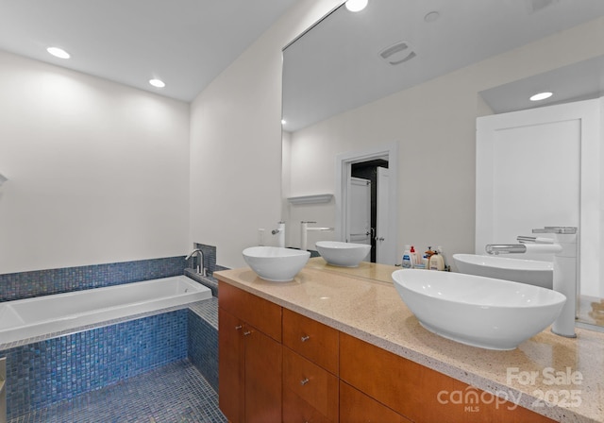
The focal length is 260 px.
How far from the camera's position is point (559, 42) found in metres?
0.92

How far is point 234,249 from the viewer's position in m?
2.53

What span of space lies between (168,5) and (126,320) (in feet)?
7.96

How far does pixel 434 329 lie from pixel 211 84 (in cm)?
311

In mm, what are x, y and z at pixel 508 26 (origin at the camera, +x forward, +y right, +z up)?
(1022, 800, 716)

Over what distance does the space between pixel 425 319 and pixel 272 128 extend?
1760mm

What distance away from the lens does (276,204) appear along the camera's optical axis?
6.67 ft

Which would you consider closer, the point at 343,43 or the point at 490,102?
the point at 490,102

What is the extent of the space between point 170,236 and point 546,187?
346 cm

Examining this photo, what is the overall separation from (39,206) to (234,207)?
1.86 metres

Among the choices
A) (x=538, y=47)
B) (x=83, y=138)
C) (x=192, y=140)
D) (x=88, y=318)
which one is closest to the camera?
(x=538, y=47)

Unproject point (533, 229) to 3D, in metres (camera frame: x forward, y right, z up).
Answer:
(0.98, 0.86, -0.07)

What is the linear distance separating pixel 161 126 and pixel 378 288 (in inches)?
125

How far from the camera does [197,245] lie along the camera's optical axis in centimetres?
326

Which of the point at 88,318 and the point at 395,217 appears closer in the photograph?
the point at 395,217

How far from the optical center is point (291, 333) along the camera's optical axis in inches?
43.4

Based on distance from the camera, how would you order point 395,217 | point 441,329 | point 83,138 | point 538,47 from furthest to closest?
point 83,138 → point 395,217 → point 538,47 → point 441,329

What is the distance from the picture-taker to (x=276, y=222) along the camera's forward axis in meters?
2.03

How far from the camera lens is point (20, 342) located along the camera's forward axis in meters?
1.80

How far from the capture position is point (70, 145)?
2.66 meters

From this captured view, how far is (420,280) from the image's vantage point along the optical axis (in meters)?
0.99

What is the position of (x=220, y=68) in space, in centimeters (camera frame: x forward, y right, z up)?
(267, -83, 145)
